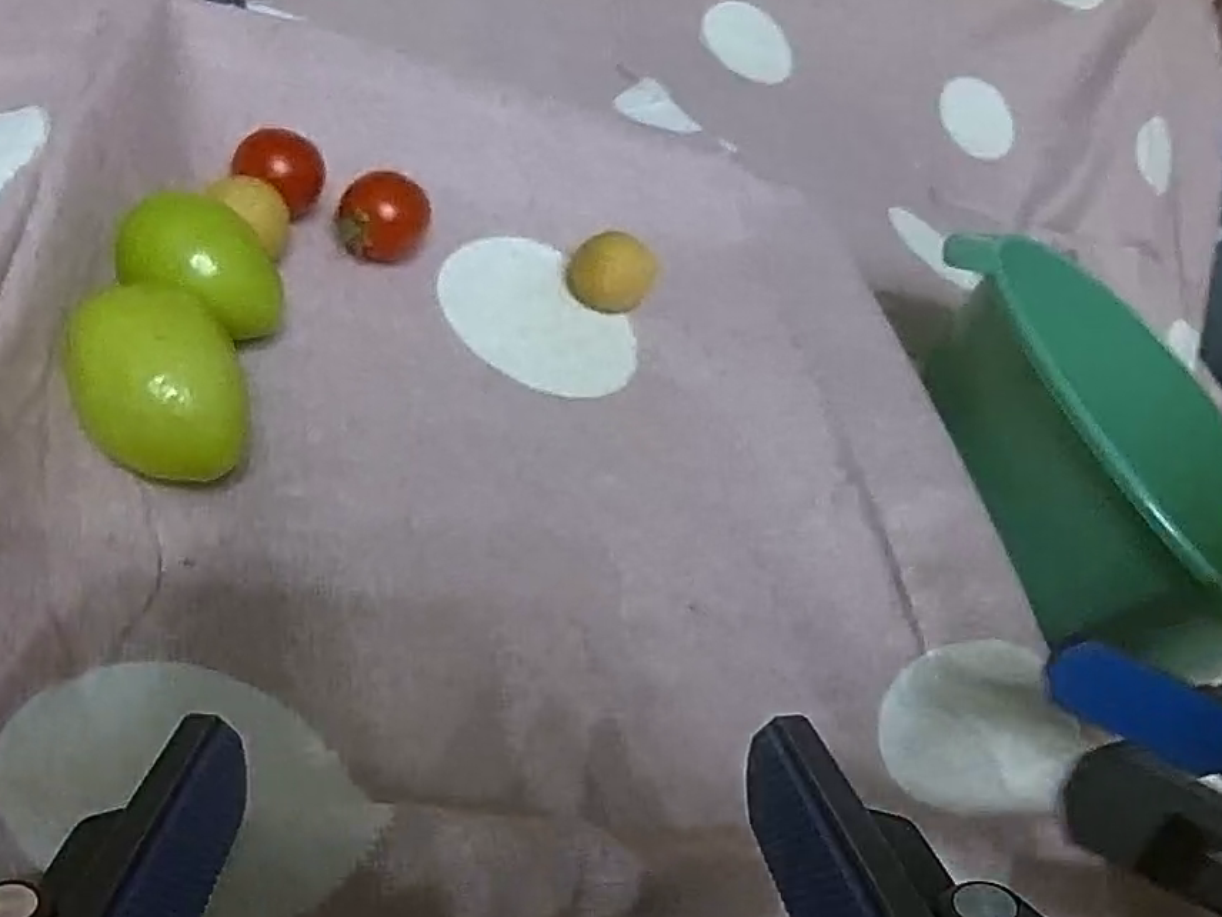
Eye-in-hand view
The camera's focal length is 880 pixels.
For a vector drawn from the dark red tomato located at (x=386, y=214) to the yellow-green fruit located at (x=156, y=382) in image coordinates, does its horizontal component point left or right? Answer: Left.
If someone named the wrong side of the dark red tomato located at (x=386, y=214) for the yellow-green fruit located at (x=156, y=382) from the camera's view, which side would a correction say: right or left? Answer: Left.
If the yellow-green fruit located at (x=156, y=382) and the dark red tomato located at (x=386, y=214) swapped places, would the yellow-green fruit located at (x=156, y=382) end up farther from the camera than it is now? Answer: Yes.
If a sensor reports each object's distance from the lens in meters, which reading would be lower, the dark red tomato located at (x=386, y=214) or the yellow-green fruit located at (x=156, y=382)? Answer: The yellow-green fruit.
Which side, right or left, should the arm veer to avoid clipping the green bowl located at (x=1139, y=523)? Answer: Left.
